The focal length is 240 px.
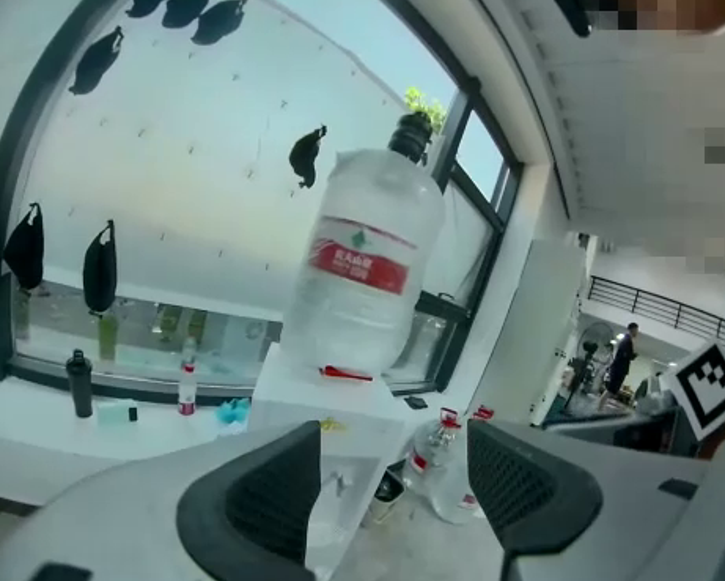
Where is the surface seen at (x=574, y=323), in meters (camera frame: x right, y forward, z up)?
(1.838, 1.578, -0.259)

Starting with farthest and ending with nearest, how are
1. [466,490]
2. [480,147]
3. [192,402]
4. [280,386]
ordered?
[480,147]
[466,490]
[192,402]
[280,386]

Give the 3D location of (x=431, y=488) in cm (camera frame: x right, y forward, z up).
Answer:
(35.5, 102.0, -109.8)

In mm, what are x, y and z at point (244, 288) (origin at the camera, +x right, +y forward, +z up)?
(-467, 910, 11)

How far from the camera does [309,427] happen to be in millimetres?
84

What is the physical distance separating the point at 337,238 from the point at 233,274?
2.115ft

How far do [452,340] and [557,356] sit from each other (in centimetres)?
85.7

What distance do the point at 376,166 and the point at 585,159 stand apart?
253.2cm

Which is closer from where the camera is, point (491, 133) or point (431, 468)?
point (431, 468)

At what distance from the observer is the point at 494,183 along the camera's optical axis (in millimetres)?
1733

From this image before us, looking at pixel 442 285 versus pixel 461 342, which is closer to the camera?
pixel 442 285

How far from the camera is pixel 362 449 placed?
412mm

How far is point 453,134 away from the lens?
1.21 m

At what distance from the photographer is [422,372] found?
1.81m

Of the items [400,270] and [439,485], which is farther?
[439,485]

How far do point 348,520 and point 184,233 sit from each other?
3.302ft

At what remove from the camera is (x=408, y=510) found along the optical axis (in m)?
0.93

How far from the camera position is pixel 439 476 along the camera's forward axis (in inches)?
40.14

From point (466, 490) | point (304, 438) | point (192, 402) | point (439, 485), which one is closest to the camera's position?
point (304, 438)

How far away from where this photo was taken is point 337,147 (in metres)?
0.96

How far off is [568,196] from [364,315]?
9.409 ft

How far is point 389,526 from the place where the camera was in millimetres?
821

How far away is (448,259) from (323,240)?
1275 mm
